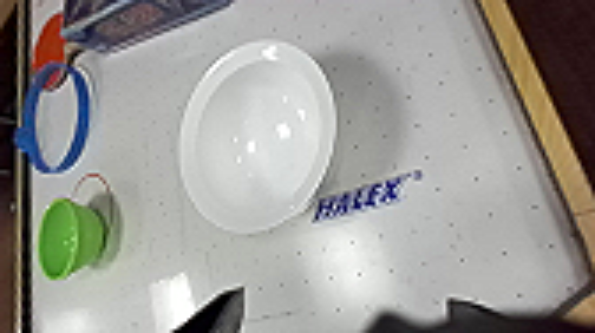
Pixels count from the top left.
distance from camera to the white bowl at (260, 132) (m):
0.313
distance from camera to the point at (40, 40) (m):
0.617
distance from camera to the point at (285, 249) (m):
0.301
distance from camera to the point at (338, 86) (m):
0.287
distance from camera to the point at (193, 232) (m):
0.365
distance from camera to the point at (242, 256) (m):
0.326
